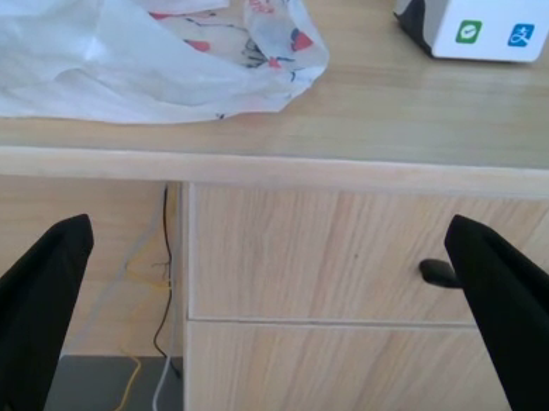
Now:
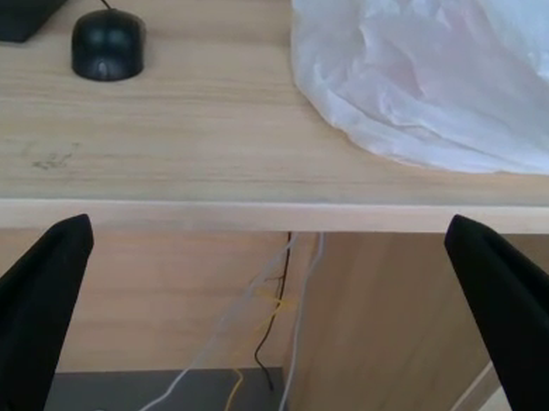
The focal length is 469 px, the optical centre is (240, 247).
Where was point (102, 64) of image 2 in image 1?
out of view
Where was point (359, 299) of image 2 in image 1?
hidden
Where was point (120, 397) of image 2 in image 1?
hidden
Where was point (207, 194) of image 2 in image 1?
out of view
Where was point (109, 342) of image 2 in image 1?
hidden
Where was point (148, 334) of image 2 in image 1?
hidden
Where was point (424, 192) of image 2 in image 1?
out of view
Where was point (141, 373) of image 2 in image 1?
hidden
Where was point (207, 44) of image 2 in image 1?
out of view
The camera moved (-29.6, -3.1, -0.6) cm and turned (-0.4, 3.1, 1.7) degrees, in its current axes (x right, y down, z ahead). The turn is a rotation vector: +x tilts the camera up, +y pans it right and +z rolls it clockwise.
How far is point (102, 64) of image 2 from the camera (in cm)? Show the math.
Match in image 1: out of view, so can't triangulate
Estimated depth: about 32.3 cm
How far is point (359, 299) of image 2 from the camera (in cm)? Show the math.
Match in image 1: hidden, so can't triangulate
Estimated depth: about 71.5 cm
